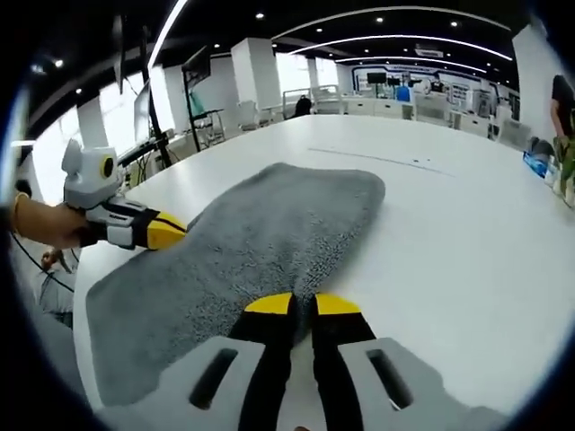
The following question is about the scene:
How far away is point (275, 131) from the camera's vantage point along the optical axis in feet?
2.26

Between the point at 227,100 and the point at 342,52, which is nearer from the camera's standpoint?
the point at 227,100

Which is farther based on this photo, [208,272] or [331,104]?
[331,104]

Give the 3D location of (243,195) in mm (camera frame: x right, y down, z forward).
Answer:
(-69, -19, 235)

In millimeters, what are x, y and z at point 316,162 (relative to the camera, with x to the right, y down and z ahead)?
(35, -89, 344)

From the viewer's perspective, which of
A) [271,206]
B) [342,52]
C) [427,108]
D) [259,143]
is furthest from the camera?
[342,52]

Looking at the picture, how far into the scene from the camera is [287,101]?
2.85 meters

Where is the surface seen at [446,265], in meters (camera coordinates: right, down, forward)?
(0.129, 0.048, 0.122)

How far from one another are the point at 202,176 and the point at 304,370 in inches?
16.04

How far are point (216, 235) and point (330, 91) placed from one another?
295.2 cm

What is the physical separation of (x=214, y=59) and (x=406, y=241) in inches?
222.10

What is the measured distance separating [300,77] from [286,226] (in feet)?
20.81

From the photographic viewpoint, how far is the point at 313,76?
522.2 cm

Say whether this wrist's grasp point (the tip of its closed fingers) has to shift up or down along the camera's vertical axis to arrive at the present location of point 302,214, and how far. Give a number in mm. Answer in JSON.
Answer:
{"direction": "up", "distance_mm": 51}

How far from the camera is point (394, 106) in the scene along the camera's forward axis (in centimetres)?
197.4

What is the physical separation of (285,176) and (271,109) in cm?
367.0

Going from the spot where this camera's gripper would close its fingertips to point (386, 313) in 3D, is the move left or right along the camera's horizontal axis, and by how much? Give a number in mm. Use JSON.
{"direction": "right", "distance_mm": 49}

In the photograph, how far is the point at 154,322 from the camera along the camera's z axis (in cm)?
10.2

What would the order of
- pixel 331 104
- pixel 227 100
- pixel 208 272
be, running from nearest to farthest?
1. pixel 208 272
2. pixel 331 104
3. pixel 227 100

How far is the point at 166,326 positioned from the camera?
102 mm

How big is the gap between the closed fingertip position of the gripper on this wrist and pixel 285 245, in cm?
4.4

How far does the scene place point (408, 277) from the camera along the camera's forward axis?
12.4 cm

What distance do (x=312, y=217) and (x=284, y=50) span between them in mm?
6447

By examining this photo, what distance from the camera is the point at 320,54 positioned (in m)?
5.04

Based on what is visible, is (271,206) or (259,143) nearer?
(271,206)

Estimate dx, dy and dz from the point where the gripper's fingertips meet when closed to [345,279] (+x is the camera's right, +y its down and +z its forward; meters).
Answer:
(0.025, -0.002, 0.008)

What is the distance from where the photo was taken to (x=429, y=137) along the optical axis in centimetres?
44.0
